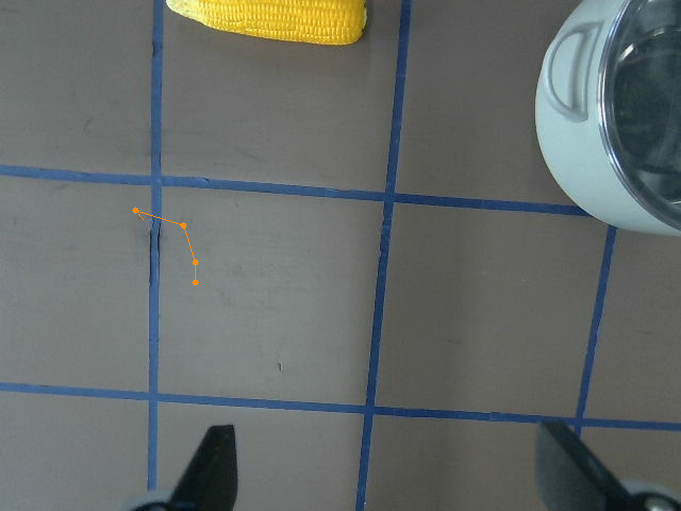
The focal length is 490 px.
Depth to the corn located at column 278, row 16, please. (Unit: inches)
17.3

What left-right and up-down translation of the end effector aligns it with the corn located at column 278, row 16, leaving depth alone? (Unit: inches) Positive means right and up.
(-2.8, 9.5)

